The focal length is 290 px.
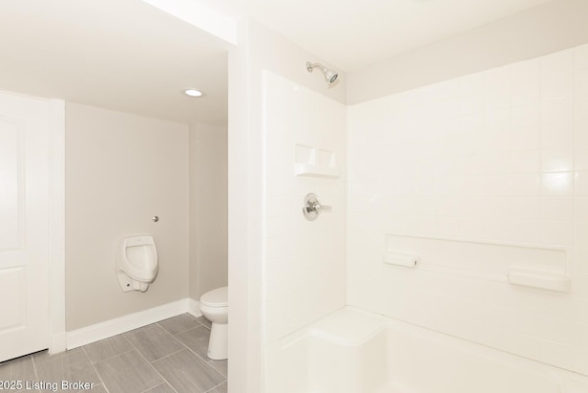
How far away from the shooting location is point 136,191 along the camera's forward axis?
2904 mm

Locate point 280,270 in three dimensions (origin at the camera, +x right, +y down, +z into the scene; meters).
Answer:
(-0.08, 0.42, 1.64)

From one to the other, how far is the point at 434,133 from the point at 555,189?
65cm

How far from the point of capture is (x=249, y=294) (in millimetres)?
1503

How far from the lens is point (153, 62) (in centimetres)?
181

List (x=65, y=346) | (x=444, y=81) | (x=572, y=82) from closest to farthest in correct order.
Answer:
(x=572, y=82), (x=444, y=81), (x=65, y=346)

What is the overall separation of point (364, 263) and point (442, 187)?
0.75m

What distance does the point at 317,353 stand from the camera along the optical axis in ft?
5.81

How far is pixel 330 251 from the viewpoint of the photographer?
79.8 inches

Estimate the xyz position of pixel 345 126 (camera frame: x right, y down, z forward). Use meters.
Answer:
(0.38, -0.52, 2.16)

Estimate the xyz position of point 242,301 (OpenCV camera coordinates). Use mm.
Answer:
(-273, 563, 1528)

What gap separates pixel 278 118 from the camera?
5.32ft

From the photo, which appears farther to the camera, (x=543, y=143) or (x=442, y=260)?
(x=442, y=260)

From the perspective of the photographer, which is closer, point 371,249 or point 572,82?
point 572,82

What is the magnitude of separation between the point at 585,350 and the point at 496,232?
622 millimetres

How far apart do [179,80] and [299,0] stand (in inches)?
43.6

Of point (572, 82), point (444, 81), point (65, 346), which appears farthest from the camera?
point (65, 346)

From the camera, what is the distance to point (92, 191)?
104 inches

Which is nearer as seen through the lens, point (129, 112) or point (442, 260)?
point (442, 260)

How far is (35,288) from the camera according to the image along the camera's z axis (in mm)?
2378

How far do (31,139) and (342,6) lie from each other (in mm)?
2610

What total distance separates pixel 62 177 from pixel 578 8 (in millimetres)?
3575

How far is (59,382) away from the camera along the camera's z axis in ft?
6.55
